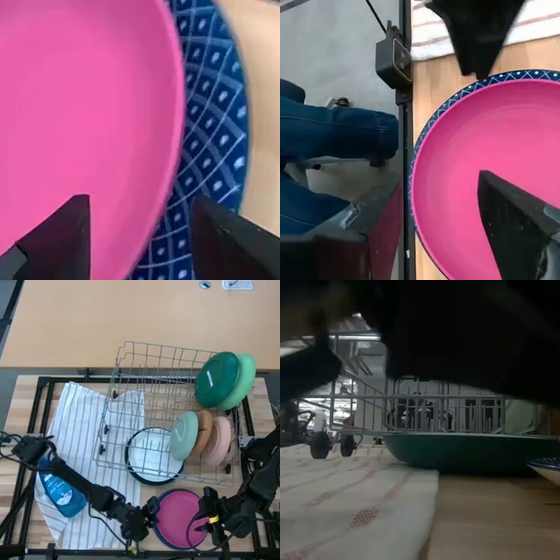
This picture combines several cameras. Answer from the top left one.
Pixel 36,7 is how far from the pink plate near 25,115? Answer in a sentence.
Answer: distance from the pink plate near 25,115 to pixel 36,7 is roughly 6.0 cm
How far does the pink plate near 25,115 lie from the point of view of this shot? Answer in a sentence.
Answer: The distance from the camera to the pink plate near 25,115 is 20.4 cm.
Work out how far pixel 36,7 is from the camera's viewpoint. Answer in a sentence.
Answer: In camera coordinates, pixel 36,7 has a depth of 21.3 cm.
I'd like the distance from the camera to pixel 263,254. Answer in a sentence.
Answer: The estimated depth of pixel 263,254 from the camera is 7.4 cm.
